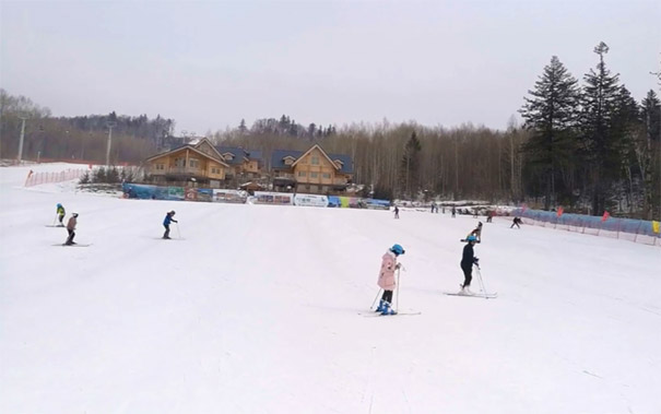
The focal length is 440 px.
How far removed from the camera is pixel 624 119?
5212cm

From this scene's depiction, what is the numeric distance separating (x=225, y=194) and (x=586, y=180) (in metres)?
48.3

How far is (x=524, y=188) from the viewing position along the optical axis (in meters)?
77.8

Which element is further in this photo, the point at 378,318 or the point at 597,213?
the point at 597,213

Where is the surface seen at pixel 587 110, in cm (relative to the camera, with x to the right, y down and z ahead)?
(3141, -1176, 5438)

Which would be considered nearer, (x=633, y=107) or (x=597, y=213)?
(x=597, y=213)

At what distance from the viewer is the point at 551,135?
178 feet

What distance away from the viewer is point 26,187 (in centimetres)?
5084

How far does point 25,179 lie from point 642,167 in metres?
78.1

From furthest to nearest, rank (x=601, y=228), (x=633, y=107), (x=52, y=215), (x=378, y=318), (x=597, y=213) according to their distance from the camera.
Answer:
(x=633, y=107) > (x=597, y=213) > (x=601, y=228) > (x=52, y=215) > (x=378, y=318)

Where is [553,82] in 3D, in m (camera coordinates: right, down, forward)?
(27.97, -15.63, 55.78)

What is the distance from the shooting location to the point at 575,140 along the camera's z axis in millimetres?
53938

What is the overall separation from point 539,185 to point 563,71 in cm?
2045

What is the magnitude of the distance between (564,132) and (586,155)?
534 cm

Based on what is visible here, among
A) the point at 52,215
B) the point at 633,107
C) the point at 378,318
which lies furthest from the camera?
the point at 633,107

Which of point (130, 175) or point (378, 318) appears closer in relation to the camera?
point (378, 318)

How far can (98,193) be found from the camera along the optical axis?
55.4m

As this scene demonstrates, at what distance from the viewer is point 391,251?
10562 mm

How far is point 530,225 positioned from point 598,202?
15543mm

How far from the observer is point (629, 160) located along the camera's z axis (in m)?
54.2

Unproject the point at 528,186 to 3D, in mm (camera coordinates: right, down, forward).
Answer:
(33423, -3509, 75125)

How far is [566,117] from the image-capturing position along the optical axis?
5503 cm

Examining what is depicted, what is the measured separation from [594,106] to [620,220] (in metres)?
25.2
